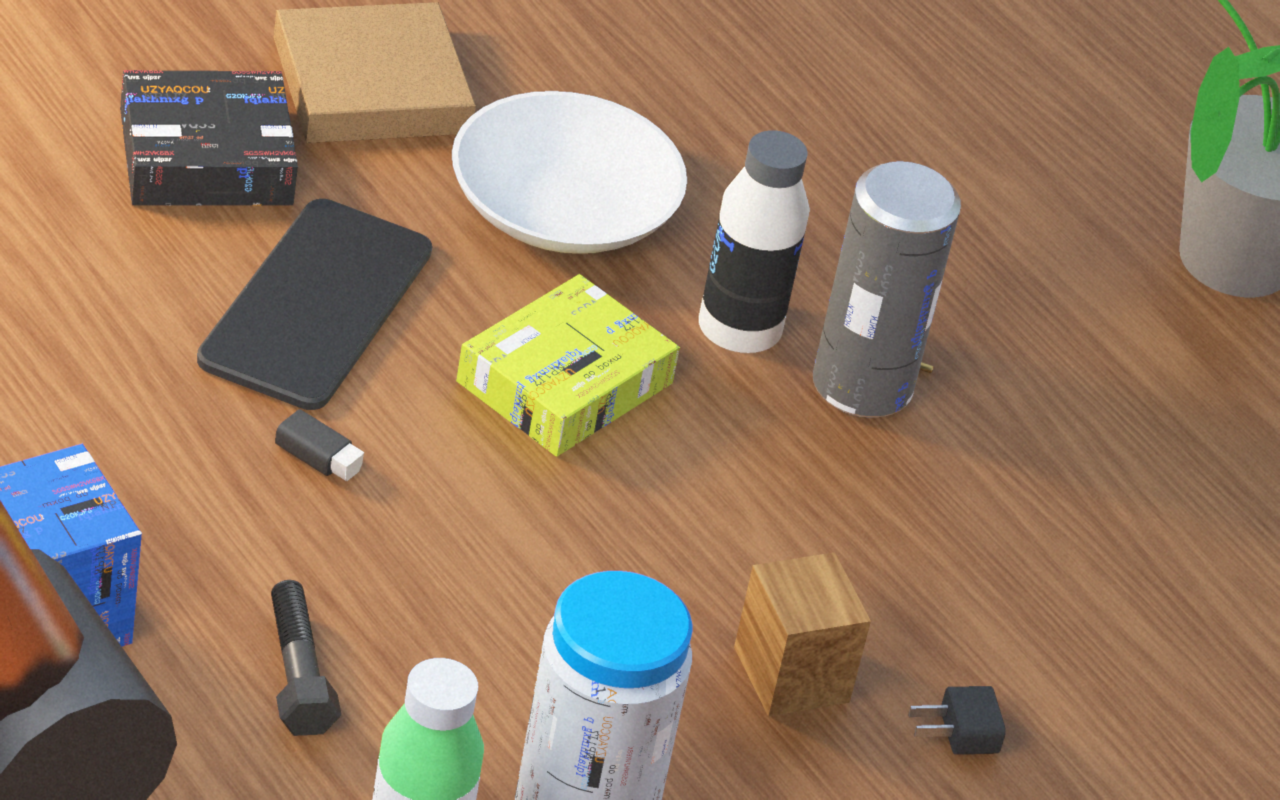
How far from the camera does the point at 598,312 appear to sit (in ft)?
6.92

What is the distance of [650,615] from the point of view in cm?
180.5

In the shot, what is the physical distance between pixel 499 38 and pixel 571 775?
607 mm

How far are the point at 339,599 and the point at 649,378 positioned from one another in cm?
22.0

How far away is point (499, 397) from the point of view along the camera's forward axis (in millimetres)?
2074

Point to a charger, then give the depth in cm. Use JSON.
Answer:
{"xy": [965, 720], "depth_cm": 194.4}

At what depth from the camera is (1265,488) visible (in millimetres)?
2122

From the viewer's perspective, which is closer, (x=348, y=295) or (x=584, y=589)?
(x=584, y=589)

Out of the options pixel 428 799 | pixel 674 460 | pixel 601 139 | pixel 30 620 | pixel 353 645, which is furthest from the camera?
pixel 601 139

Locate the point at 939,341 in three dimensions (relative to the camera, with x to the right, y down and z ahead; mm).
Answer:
(158, -31, 2171)

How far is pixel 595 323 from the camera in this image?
210.1cm

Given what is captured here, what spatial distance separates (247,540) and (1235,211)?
0.57 metres

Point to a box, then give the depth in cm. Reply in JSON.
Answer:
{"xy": [567, 364], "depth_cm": 207.5}

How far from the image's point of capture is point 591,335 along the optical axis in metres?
2.09

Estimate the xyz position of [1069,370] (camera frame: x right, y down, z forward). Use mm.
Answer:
(226, -16, 2168)

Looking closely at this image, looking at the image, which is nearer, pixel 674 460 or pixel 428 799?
pixel 428 799

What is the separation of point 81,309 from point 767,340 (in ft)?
1.16

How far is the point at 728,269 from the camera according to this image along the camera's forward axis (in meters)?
2.11

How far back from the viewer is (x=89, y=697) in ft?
5.33
